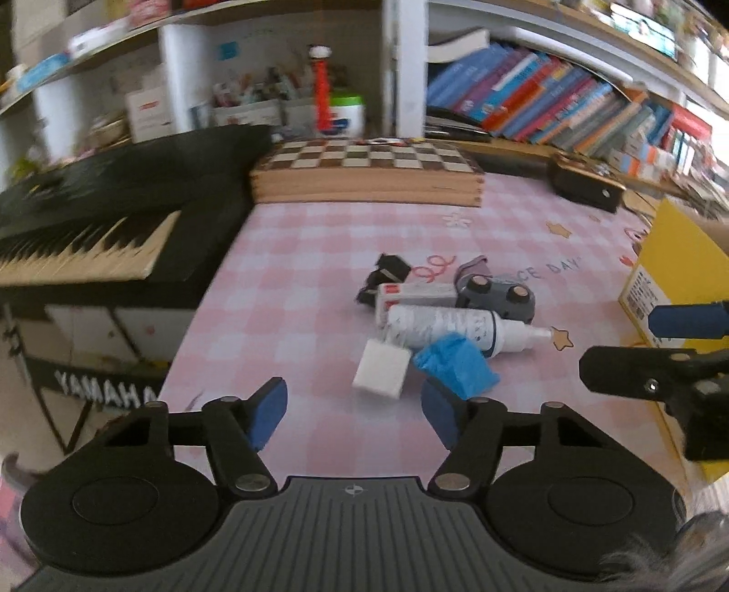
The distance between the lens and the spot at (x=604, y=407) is 18.4 centimetres.
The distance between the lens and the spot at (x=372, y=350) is 19.4 centimetres.
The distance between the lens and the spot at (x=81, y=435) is 86.0 centimetres.
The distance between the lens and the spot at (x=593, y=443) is 6.7 centimetres.
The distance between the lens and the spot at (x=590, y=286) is 28.2 centimetres.
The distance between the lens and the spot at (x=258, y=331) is 24.7 centimetres.
